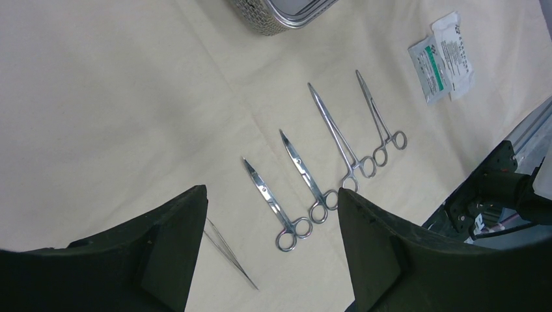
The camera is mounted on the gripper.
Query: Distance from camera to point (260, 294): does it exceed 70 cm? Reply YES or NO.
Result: NO
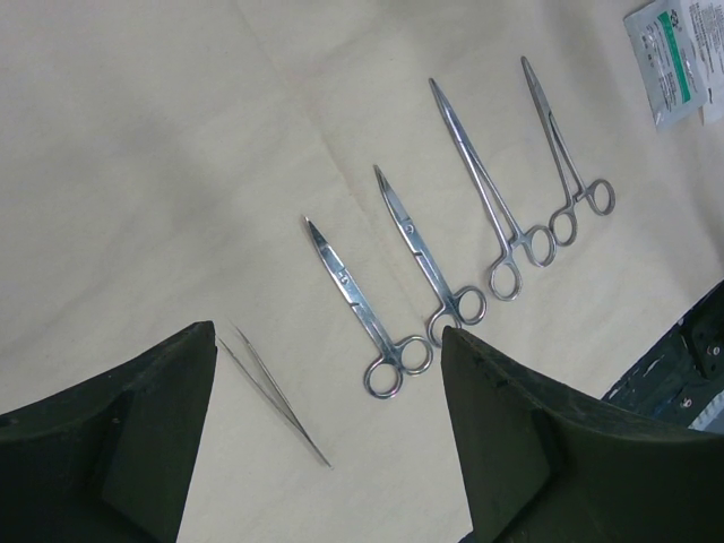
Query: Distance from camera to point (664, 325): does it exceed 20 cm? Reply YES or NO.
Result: YES
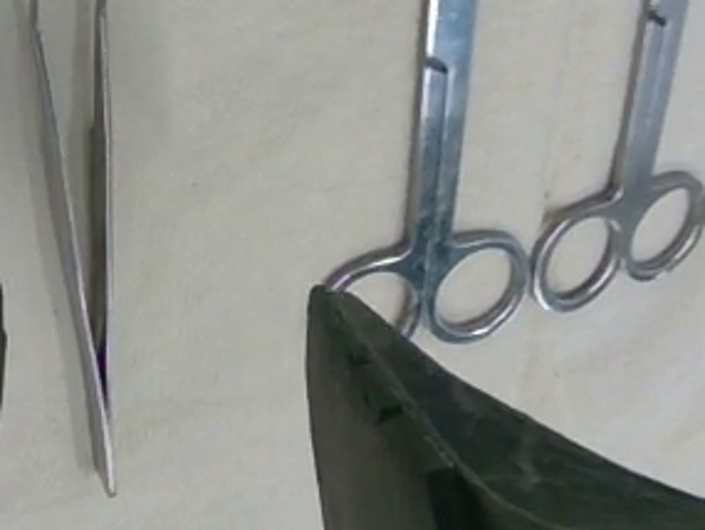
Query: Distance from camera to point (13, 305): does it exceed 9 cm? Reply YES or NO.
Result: YES
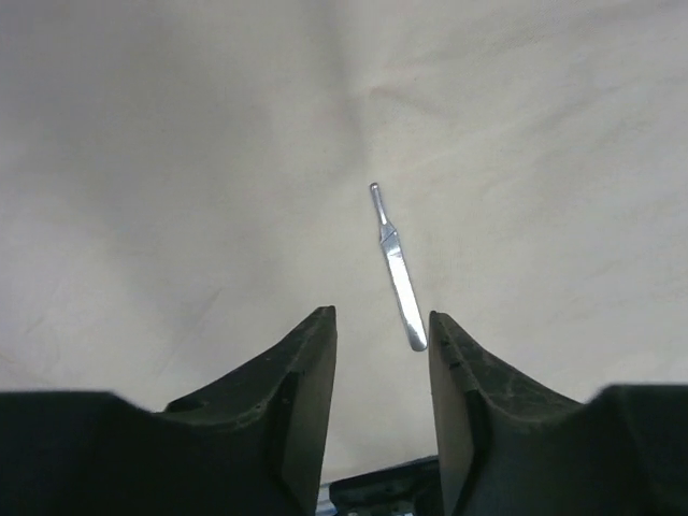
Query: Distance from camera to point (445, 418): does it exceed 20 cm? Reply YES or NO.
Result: NO
